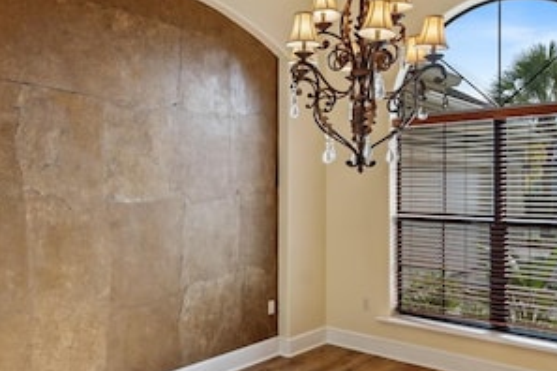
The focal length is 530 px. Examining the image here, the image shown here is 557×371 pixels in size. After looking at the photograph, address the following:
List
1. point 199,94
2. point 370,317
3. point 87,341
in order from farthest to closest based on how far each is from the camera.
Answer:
point 370,317 > point 199,94 > point 87,341

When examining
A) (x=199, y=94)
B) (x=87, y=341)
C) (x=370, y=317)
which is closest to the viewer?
(x=87, y=341)

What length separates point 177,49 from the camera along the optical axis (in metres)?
3.81

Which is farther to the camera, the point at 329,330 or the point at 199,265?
the point at 329,330

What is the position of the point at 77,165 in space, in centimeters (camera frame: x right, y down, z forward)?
(-123, -12, 322)

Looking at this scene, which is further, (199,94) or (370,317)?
(370,317)

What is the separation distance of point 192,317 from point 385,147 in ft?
7.21

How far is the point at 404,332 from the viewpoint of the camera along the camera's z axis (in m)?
4.53

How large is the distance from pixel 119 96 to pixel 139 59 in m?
0.32

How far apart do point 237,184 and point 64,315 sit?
66.0 inches

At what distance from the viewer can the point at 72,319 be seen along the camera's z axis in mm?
3206

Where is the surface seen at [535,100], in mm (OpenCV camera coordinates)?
(1881, -630, 3942)

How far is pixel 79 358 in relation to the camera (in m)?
3.25

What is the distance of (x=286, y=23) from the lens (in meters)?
4.60

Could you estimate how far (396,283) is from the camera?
4.69 meters

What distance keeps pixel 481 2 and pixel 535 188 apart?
1.50 m

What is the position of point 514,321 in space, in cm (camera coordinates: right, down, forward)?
(177, 102, 407)

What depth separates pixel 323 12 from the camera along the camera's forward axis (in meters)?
2.56

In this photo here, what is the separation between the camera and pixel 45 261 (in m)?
3.07

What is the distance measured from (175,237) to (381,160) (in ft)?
6.37

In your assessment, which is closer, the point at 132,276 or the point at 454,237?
the point at 132,276

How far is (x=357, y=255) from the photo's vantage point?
190 inches

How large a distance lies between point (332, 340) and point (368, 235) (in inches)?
41.8
